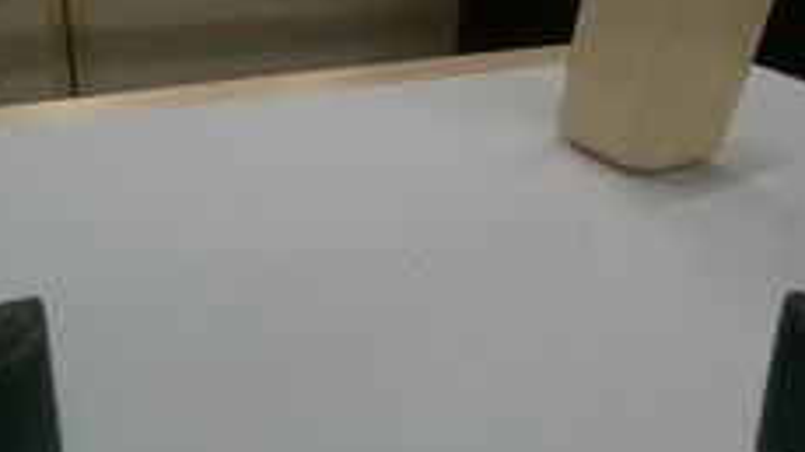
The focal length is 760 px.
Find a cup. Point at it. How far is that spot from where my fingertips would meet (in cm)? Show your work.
Where the fingertips would meet: pixel (398, 328), depth ≈ 11.4 cm
Cup: pixel (670, 26), depth ≈ 39.5 cm
Ahead = object depth − fingertip depth = 39.5 − 11.4 = 28.1 cm
Right of the fingertips ≈ 16.6 cm
Down from the fingertips ≈ -13.9 cm
Straight-line distance = √(ahead² + right² + down²) = √(28.1² + 16.6² + (-13.9)²) = 35.5 cm
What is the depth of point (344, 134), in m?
0.464
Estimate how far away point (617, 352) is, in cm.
29.7
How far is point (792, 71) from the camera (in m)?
0.981
